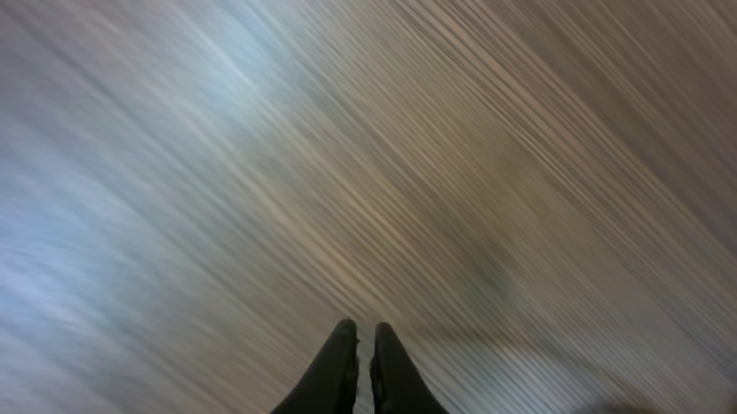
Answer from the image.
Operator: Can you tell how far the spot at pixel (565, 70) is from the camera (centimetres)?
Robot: Maybe 16.0 centimetres.
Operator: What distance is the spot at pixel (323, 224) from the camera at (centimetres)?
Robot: Estimated at 15.5 centimetres.
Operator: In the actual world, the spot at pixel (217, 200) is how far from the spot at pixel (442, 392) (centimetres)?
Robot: 12.9 centimetres
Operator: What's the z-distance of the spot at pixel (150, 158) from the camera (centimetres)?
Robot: Looks like 14.6 centimetres.
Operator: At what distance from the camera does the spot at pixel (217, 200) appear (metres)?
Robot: Maybe 0.150 metres.
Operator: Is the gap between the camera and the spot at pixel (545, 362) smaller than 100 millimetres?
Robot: No
